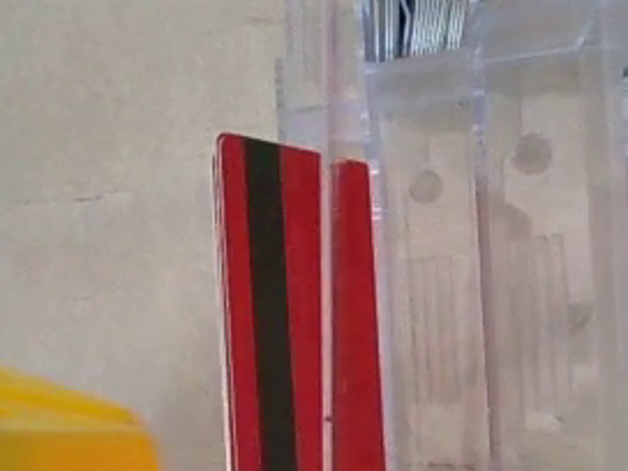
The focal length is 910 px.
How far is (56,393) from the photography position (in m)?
0.146

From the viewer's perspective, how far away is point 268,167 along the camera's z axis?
176 mm

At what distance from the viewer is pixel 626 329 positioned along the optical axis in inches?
8.03

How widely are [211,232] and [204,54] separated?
0.154 ft

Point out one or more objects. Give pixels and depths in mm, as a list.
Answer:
- thin credit card (331, 375): 187 mm

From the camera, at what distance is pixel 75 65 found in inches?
10.23

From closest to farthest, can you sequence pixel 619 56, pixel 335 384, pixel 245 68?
pixel 335 384 → pixel 619 56 → pixel 245 68

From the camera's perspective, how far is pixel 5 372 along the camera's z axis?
0.151 m

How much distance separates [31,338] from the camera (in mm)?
256

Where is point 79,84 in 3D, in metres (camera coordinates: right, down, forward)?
(-0.065, -0.041, 0.259)

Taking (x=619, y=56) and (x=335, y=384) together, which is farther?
(x=619, y=56)

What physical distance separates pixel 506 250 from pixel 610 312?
2.8 cm

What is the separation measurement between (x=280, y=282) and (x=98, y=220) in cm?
9.5

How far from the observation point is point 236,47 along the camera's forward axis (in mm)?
244

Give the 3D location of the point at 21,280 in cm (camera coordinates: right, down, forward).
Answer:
(-8.3, 1.3, 25.9)

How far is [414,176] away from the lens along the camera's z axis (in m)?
0.224

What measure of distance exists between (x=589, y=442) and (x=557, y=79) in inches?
3.29

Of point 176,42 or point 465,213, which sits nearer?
point 465,213
